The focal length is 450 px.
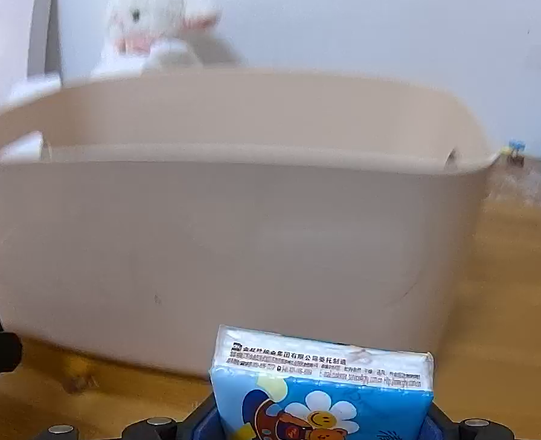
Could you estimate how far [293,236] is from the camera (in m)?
0.14

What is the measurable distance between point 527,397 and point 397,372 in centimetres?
14.1

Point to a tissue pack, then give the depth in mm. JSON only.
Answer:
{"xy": [322, 404], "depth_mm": 103}

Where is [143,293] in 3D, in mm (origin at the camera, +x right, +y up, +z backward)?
(-50, -27, -169)

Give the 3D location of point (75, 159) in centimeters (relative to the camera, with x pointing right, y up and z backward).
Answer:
(-6.7, 2.3, -14.5)

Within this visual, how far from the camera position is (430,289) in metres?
0.15

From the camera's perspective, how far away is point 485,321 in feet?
0.81

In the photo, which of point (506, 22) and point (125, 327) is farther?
point (506, 22)

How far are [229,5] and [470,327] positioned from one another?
0.53 m

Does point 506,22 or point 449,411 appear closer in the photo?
point 449,411

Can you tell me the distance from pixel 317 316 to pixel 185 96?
0.781 ft

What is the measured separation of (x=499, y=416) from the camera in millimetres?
181

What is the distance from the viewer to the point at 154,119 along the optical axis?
0.35 metres

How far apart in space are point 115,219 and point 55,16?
66.5 centimetres

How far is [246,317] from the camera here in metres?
0.16

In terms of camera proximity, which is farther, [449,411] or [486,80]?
[486,80]

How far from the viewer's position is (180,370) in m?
0.19

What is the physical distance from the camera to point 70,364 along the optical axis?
0.718 feet
